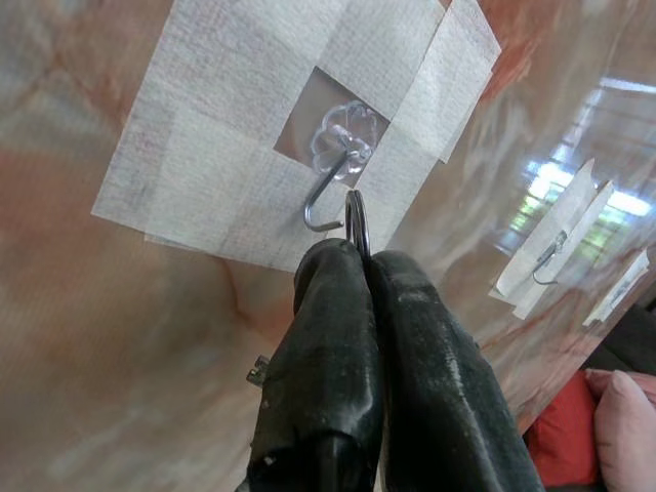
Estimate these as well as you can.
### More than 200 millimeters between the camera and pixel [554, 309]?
yes

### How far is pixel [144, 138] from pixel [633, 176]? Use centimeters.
around 32 centimeters

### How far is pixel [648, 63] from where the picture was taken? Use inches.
around 8 inches

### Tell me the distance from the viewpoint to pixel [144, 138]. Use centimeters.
around 9 centimeters

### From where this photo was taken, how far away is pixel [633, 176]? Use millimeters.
around 285 millimeters

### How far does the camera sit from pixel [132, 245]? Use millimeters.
around 100 millimeters

